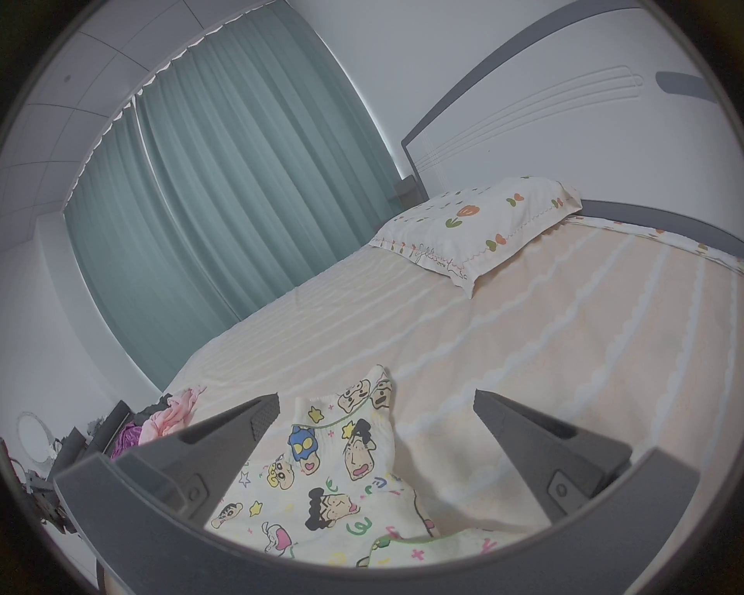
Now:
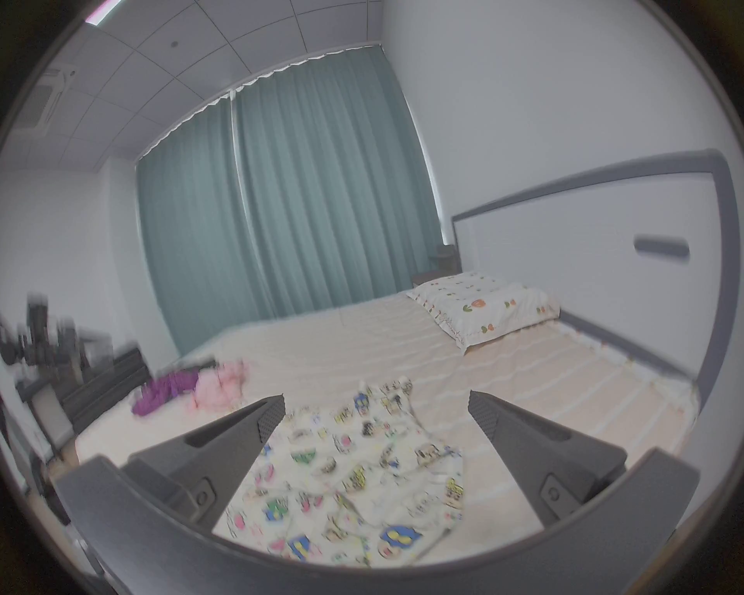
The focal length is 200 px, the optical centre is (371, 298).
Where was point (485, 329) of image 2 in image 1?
[493, 244]
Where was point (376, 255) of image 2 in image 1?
[326, 214]
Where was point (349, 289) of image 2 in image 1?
[307, 263]
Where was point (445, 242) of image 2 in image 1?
[402, 175]
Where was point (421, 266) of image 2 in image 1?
[382, 213]
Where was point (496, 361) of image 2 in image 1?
[534, 292]
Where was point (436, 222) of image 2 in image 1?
[386, 157]
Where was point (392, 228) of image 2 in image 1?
[337, 178]
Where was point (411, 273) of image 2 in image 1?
[372, 223]
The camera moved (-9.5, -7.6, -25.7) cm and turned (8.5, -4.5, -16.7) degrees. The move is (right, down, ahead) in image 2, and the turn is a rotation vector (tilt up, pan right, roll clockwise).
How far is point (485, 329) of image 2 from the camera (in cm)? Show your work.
Match in image 1: (493, 244)
Lens distortion: too large to triangulate
Estimated depth ≈ 56.7 cm
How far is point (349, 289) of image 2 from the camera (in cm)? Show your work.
Match in image 1: (307, 263)
Lens distortion: small
With the camera's turn undone = (307, 263) rotated by (-8.5, 4.5, 16.7) degrees = (333, 279)
Shift in x = 333 - 349 = -16 px
Pixels from centre = 333 - 371 = -38 px
Depth = (focal length × move right - pixels from centre × move ahead) / shift = (200 × (-9.5) - (-38) × (-25.7)) / (-16) = (-1900 - 976.6) / (-16) = -2876.6 / (-16) = 179.8 cm
